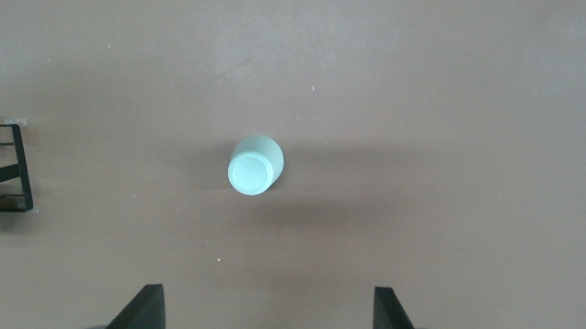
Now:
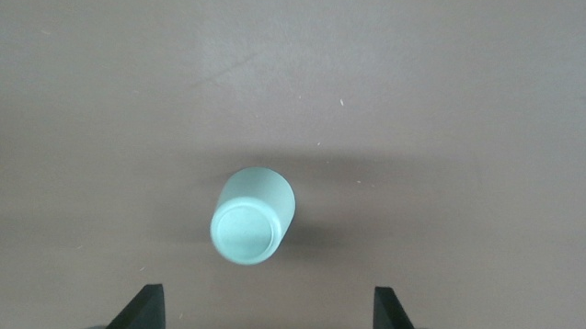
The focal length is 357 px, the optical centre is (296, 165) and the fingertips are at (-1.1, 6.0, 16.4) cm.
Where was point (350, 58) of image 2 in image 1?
[342, 57]
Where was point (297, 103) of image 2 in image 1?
[297, 96]
